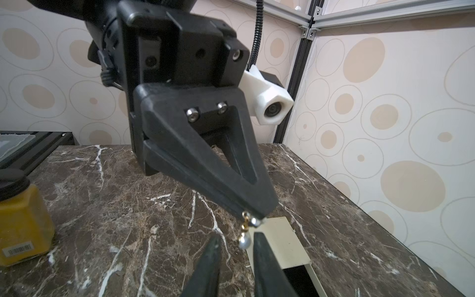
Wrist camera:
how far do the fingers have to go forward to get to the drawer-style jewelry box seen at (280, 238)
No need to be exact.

roughly 114 mm

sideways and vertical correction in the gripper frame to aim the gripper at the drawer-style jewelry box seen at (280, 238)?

67 mm to the right; 150 mm down

